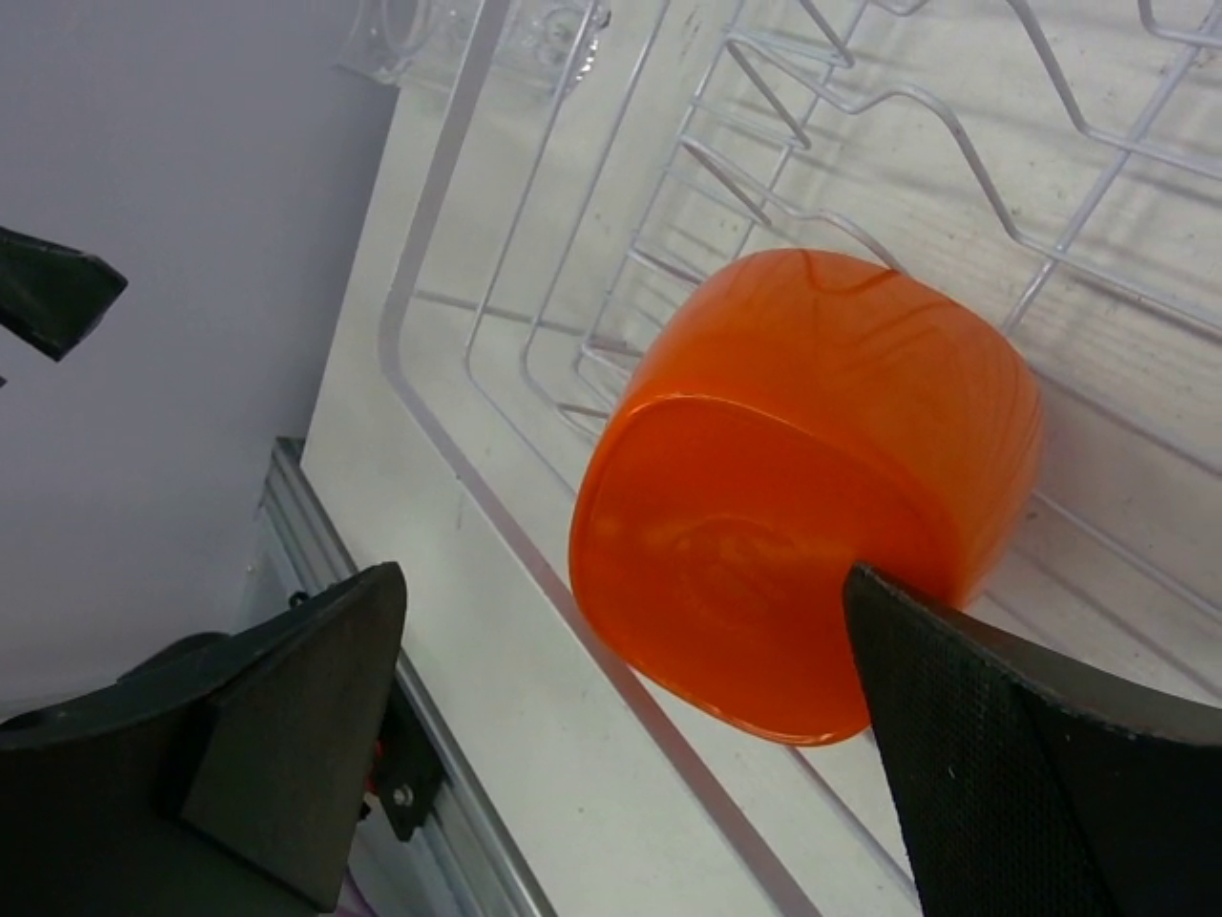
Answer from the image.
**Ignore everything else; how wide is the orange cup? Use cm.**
8.1

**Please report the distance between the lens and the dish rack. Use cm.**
23.8

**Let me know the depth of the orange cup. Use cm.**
13.8

